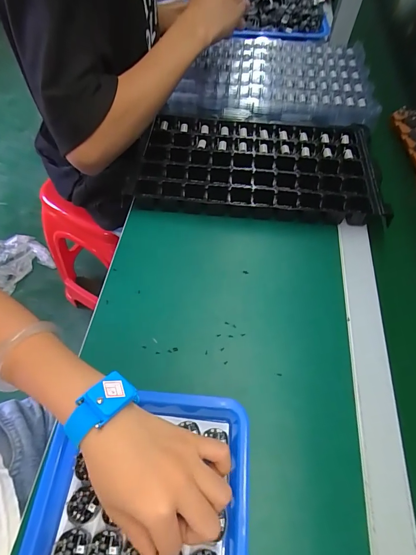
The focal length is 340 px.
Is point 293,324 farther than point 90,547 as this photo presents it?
Yes

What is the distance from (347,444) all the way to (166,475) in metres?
0.192

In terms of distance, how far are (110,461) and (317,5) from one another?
36.78 inches

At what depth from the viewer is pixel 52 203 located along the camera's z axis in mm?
811

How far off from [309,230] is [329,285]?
87 millimetres

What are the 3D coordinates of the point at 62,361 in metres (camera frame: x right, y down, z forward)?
(-0.124, 0.072, 0.286)

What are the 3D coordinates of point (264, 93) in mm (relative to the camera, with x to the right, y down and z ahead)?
(96, -311, 569)

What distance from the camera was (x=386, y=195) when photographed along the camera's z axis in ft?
1.548

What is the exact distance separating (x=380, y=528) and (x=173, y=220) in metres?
0.405

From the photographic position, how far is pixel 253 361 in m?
0.369

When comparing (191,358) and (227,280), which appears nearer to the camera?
(191,358)

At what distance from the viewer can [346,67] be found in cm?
61.3

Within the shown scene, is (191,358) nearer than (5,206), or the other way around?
(191,358)

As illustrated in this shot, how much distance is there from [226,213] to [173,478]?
13.14 inches

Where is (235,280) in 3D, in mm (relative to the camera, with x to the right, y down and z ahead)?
(35, 4, 426)

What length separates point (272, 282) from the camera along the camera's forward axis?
43.0 cm

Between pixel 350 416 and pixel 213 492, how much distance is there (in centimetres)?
16.7

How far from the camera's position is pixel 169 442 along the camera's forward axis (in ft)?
0.837

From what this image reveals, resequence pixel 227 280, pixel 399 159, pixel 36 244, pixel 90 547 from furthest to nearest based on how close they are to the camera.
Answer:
pixel 36 244 > pixel 399 159 > pixel 227 280 > pixel 90 547

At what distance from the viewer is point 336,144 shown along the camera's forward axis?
0.529 metres

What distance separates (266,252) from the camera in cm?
45.0

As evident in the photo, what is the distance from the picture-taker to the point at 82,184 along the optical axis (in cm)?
65.6

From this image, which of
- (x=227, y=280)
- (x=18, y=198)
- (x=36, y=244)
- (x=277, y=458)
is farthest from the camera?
(x=18, y=198)
